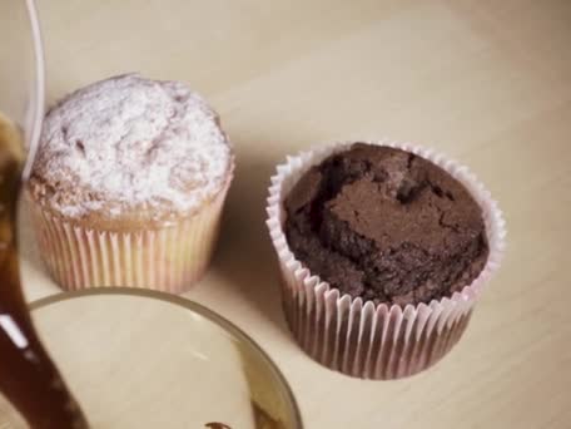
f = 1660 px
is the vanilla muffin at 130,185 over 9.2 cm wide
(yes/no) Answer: No
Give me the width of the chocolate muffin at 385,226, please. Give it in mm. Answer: About 64 mm
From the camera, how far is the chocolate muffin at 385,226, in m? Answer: About 0.498 m
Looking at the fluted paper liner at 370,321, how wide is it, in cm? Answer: About 6.9 cm
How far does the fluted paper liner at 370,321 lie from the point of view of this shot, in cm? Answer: About 50.5 cm
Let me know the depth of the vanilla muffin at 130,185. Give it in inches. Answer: About 20.2 in
